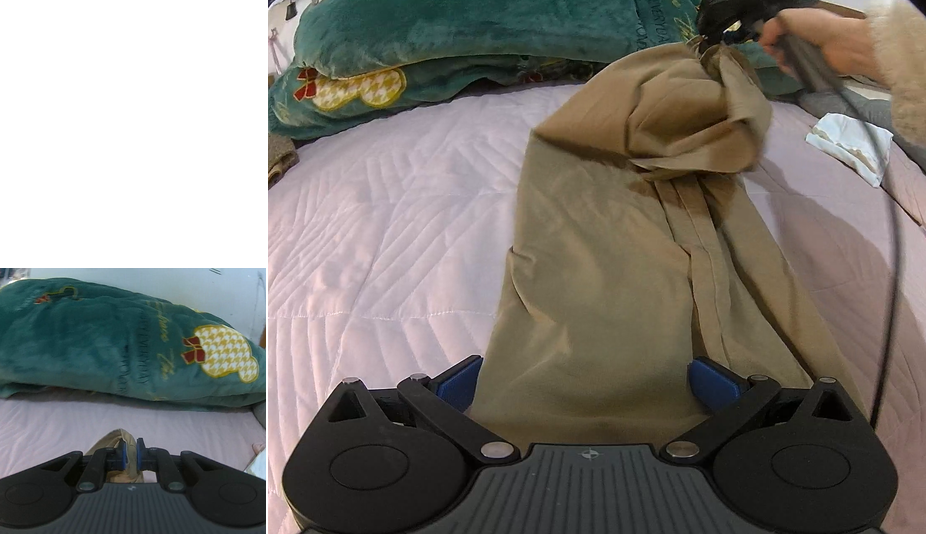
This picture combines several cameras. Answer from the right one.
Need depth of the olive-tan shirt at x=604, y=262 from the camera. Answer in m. approx. 0.188 metres
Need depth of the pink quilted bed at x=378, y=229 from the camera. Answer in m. approx. 0.226 metres
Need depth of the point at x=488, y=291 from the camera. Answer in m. approx. 0.183 metres
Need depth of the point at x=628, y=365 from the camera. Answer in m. approx. 0.139 metres
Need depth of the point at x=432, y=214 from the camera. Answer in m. approx. 0.239 metres
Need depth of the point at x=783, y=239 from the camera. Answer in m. approx. 0.232 metres
